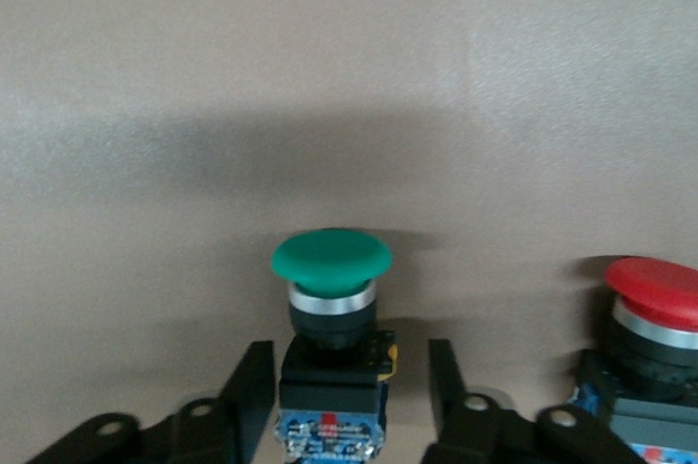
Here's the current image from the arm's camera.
**Q: in the gripper frame, how should the end effector translate to align with the red-capped button near (x=675, y=296)?**
Right by 3.9 inches, up by 1.2 inches

